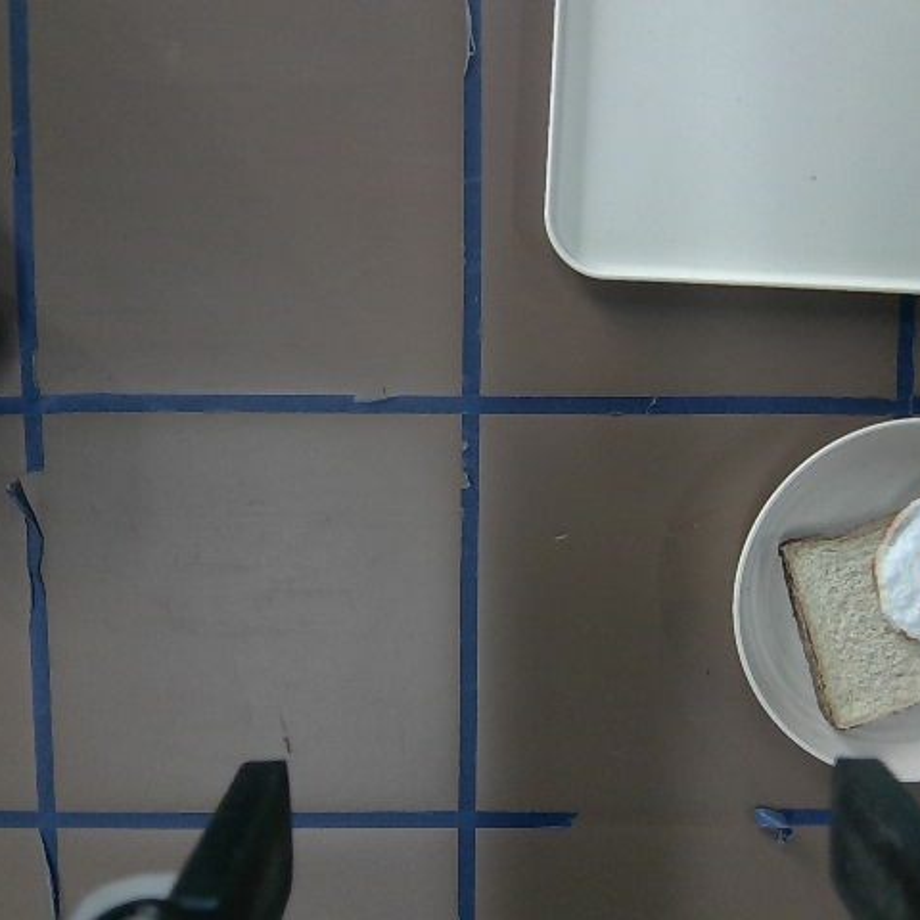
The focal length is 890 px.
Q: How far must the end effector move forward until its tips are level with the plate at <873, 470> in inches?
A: 13.1 inches
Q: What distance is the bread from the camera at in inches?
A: 19.2 inches
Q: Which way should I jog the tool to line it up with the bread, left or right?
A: right
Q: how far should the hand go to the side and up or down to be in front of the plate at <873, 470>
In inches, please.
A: 7.8 inches to the right, 0.6 inches up
